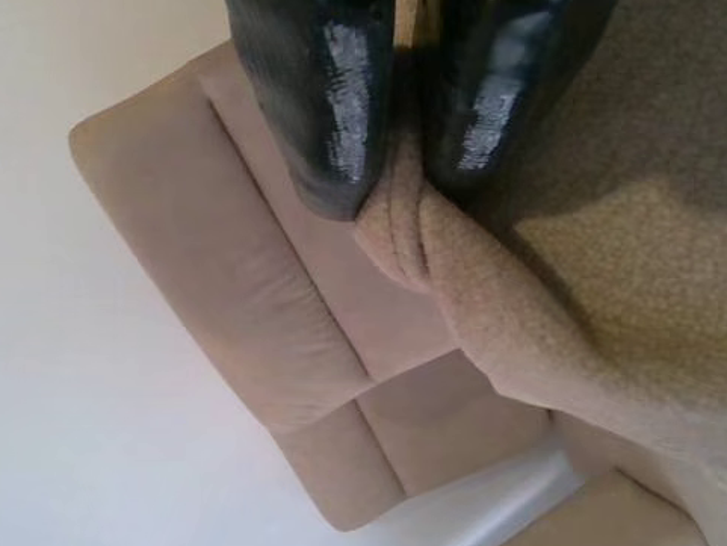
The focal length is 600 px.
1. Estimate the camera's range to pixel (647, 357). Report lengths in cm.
~8.1 cm
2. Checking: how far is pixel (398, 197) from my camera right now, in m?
~0.086 m
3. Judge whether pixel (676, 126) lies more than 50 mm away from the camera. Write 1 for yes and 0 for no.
1
